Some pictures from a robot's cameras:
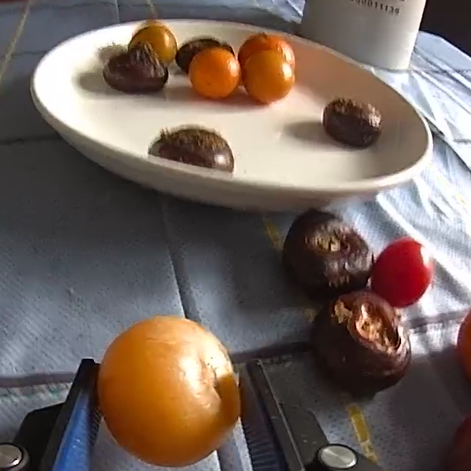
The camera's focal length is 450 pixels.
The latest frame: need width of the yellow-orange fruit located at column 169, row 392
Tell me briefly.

Around 35 millimeters, I'd say.

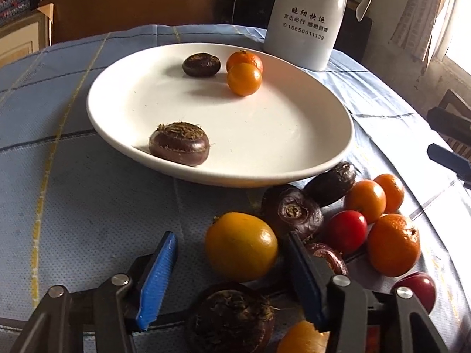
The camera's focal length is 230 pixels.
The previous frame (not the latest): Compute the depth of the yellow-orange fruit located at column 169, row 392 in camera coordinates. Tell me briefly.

Estimated at 100 millimeters.

